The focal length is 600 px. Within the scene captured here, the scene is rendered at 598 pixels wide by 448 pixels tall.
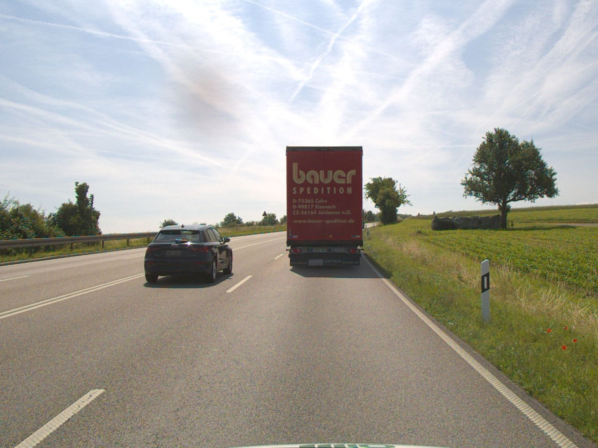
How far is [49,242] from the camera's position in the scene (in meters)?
27.4

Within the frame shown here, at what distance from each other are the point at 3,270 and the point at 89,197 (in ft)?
60.4

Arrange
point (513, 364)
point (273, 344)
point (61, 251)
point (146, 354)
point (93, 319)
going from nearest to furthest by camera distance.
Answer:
point (513, 364), point (146, 354), point (273, 344), point (93, 319), point (61, 251)

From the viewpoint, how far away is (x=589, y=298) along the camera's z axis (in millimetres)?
16293

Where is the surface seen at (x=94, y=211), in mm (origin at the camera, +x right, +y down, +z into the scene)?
(-13021, -771, 38787)

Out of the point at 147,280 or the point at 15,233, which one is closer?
the point at 147,280

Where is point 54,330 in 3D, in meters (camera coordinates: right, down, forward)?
(-3.46, 1.44, 8.65)

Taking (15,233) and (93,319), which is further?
(15,233)

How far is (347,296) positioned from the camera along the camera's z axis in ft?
41.4

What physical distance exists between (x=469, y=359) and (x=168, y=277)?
28.9 feet

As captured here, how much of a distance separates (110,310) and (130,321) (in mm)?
1337

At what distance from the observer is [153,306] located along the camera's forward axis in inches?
438

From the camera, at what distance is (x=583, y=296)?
16877 mm

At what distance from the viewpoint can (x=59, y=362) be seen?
22.1 ft

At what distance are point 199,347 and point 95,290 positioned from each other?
23.2 feet

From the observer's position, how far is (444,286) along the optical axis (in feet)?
44.4

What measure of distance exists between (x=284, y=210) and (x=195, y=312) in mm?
9535

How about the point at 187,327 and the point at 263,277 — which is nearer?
the point at 187,327

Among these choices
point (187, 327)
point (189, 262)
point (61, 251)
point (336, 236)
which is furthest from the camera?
point (61, 251)

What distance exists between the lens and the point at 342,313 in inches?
400

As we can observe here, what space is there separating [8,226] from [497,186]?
55221 mm

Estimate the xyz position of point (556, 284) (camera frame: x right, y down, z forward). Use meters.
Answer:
(8.18, 1.84, 18.95)

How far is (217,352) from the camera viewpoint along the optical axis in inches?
282
